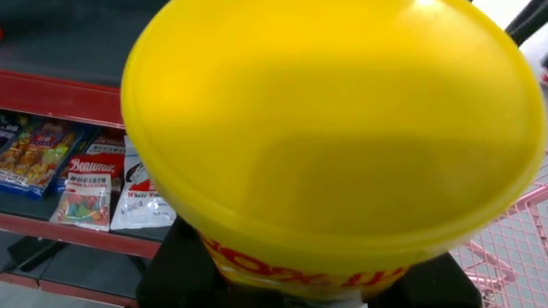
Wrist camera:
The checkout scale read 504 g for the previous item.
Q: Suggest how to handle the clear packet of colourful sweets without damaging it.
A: Pinch it gently by its edge.
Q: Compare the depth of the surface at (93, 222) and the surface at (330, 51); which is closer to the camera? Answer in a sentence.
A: Of the surface at (330, 51) and the surface at (93, 222), the one nearer the lens is the surface at (330, 51).
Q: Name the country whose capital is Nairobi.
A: Kenya
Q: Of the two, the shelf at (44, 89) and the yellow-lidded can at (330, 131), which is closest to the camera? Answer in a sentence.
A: Between the shelf at (44, 89) and the yellow-lidded can at (330, 131), the one closer to the camera is the yellow-lidded can.
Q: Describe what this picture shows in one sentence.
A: A large yellow-topped container with red lettering is held close to the camera, with shelves of snack packets on the left and a pink wire basket or cart on the right.
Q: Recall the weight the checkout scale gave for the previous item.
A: 504 g
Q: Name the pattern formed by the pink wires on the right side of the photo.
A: A grid or mesh
